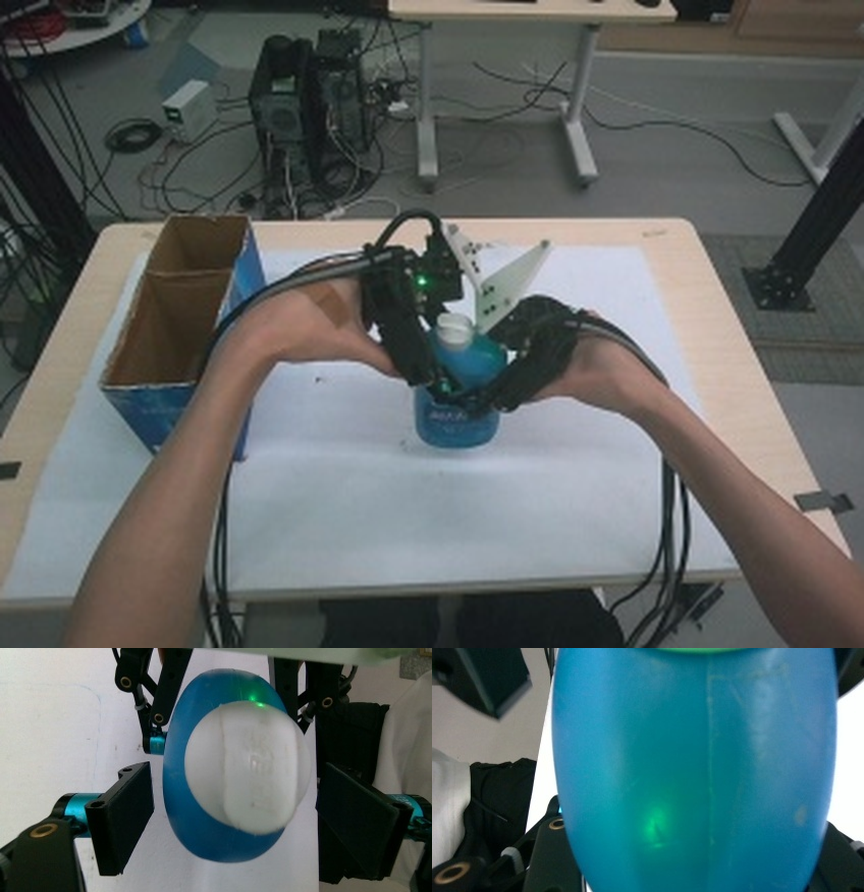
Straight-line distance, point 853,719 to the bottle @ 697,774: 354 millimetres.
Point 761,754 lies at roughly 48 millimetres from the camera.
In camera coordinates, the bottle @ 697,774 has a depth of 47 millimetres.
